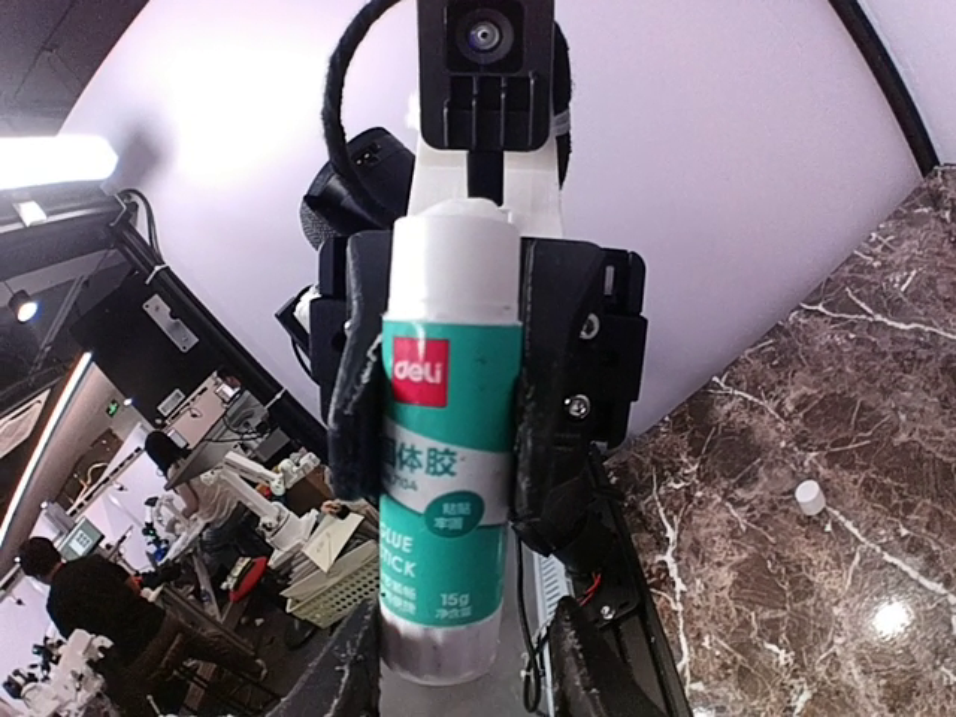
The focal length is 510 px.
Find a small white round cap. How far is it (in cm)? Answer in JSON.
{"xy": [808, 493], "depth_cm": 36.5}
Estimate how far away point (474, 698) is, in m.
0.480
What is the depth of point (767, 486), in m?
0.432
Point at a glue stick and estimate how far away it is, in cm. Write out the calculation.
Position in the image: (450, 327)
Opposite edges: (385, 441), (512, 443)
Span in the image = √((512 - 385)² + (443 - 441)²) = 127 px
Real span ≈ 2.0 cm
Distance = focal length × real span / span in the image = 510 × 2.0 / 127 = 8.0 cm
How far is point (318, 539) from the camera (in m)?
0.849
